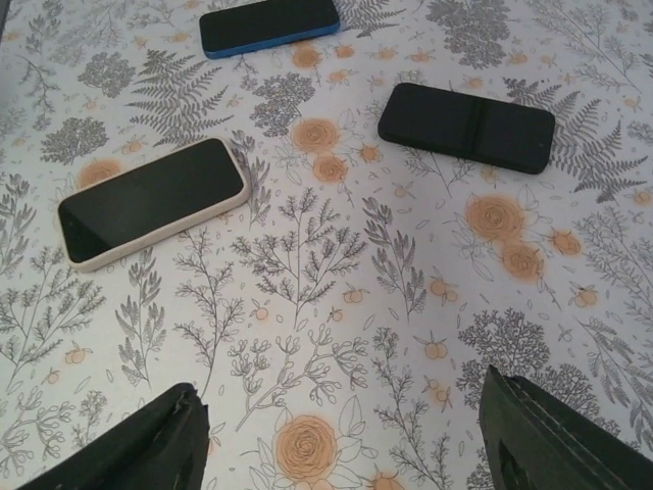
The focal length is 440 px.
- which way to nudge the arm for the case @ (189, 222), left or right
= left
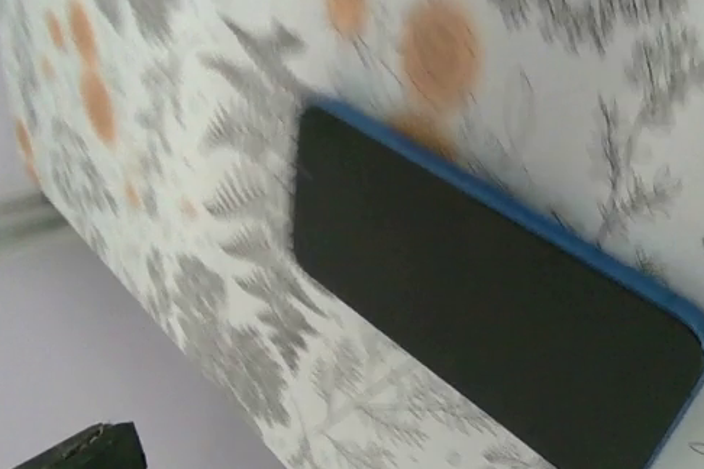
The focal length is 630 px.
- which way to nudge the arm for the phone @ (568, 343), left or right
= right
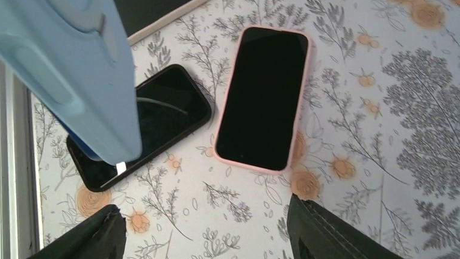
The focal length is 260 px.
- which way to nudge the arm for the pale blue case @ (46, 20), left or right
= left
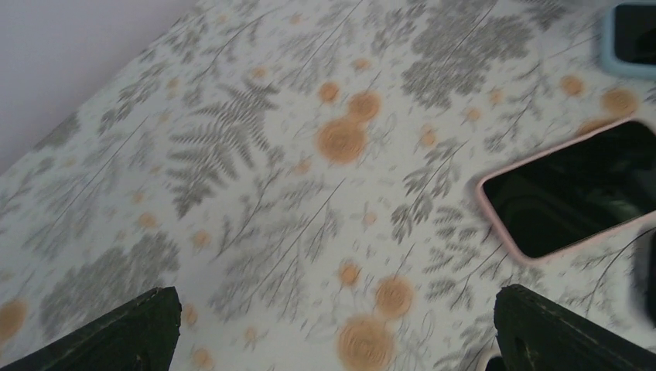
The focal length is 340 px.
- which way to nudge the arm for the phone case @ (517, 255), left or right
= right
